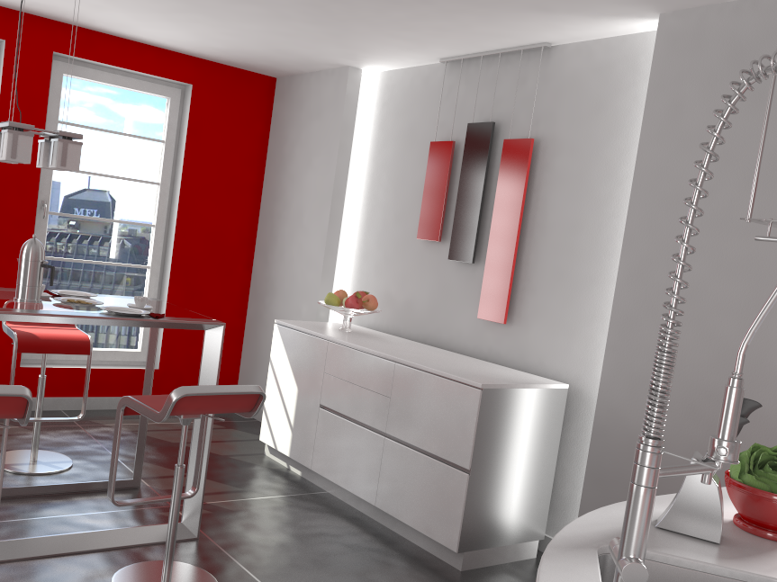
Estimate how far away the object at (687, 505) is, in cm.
183.2
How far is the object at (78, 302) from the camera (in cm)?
354.6
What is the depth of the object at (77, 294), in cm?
382.5
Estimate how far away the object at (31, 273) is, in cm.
343.3
